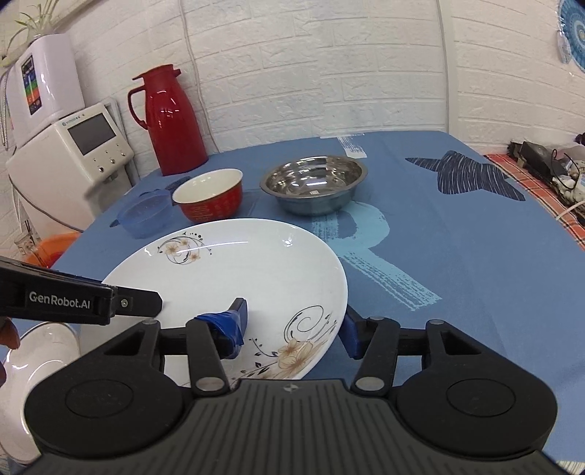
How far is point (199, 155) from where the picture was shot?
0.67 metres

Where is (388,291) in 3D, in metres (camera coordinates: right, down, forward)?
(0.087, 0.049, 0.235)

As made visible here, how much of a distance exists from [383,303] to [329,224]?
0.459 ft

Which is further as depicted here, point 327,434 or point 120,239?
point 120,239

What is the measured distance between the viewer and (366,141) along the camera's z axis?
610 millimetres

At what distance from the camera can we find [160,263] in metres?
0.20

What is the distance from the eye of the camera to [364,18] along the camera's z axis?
50.1 centimetres

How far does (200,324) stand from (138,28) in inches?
34.44

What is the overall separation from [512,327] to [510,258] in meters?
0.10

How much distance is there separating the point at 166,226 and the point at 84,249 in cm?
20.1

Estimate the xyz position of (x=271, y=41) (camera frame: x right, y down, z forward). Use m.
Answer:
(-0.053, -0.499, 0.561)

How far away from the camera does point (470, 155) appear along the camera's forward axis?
0.47 metres

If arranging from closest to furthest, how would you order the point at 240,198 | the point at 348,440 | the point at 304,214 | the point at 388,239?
the point at 348,440 < the point at 388,239 < the point at 304,214 < the point at 240,198

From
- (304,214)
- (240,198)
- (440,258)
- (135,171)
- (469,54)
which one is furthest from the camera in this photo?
(135,171)

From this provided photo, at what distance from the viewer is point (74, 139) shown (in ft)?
1.69

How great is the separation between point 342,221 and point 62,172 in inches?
29.12

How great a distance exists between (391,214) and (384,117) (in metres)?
0.45

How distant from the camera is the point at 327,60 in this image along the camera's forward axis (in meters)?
0.58

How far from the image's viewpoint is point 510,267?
219 mm

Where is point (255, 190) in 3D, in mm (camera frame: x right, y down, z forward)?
(-65, -84, 468)

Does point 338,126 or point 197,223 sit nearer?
point 197,223

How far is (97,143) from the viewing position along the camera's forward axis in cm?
59.5

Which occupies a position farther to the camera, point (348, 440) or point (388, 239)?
point (388, 239)
